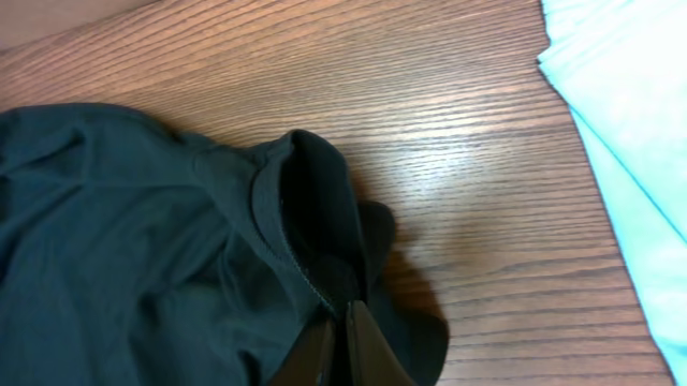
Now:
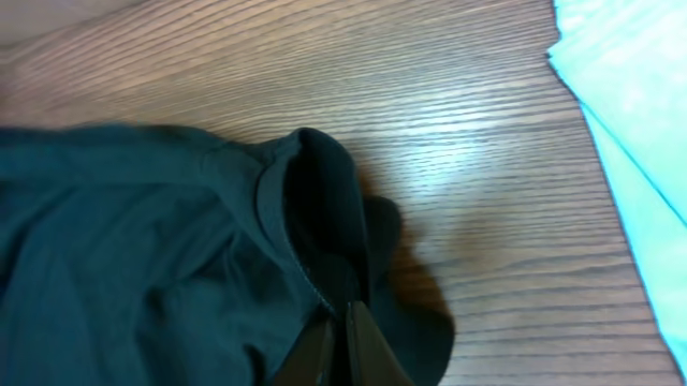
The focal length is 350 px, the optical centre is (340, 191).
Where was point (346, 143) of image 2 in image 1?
[340, 148]
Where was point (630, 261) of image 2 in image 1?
[621, 263]
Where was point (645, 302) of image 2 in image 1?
[636, 304]
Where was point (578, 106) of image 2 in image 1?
[568, 111]
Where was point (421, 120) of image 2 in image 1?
[414, 125]
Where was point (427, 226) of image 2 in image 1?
[421, 231]
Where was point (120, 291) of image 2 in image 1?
[114, 297]
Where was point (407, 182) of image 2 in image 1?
[401, 187]
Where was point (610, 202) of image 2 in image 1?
[600, 205]
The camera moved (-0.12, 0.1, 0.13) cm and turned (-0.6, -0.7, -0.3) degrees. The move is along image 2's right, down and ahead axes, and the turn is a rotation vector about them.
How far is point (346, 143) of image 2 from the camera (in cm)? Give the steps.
In image 1: (340, 148)
Lens distortion: small
With the camera's turn undone = (340, 148) rotated by (0.6, 0.7, 0.3) degrees = (345, 144)
Parallax in x = 345 - 346 = -1 px, too small to triangulate
Depth by eye ≈ 26.7 cm
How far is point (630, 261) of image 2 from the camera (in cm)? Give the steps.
In image 1: (621, 263)
Lens distortion: small
With the camera's turn undone = (621, 263) rotated by (0.6, 0.7, 0.3) degrees = (627, 261)
Parallax in x = 627 - 630 = -3 px, too small to triangulate
Depth by eye ≈ 21.2 cm
